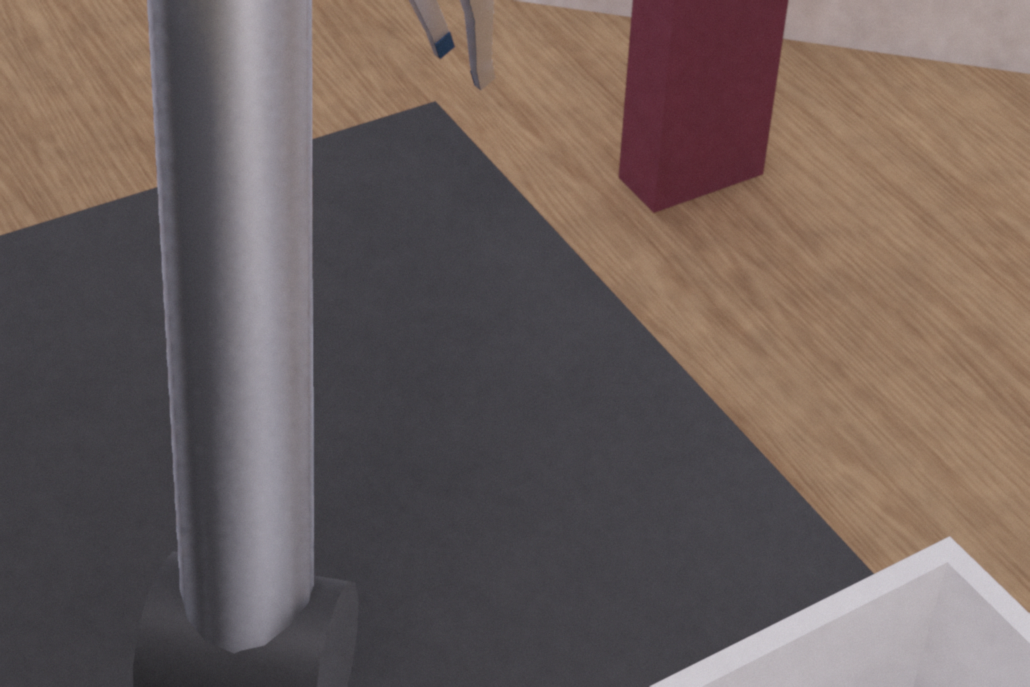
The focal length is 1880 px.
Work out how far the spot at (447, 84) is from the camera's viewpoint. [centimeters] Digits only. 301
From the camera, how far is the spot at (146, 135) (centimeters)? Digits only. 289
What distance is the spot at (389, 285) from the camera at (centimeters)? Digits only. 134
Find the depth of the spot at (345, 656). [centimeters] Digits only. 90
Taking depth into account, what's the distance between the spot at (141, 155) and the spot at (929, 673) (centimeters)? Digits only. 212
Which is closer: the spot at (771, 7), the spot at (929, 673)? spot at (929, 673)
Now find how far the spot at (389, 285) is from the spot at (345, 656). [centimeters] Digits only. 48
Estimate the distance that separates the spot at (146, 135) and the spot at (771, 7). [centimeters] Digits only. 97
